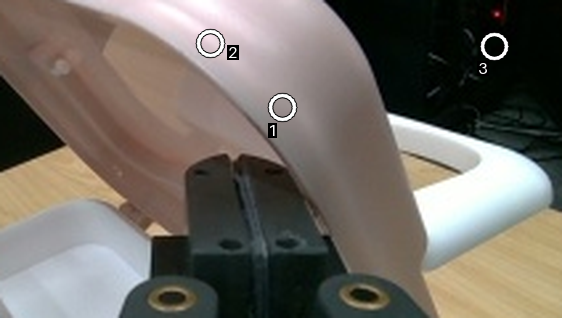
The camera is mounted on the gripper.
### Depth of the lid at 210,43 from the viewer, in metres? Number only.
0.084

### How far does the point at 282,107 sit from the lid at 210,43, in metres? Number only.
0.014

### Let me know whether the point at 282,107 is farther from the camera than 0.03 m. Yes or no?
yes

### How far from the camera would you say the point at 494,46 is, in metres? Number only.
2.077

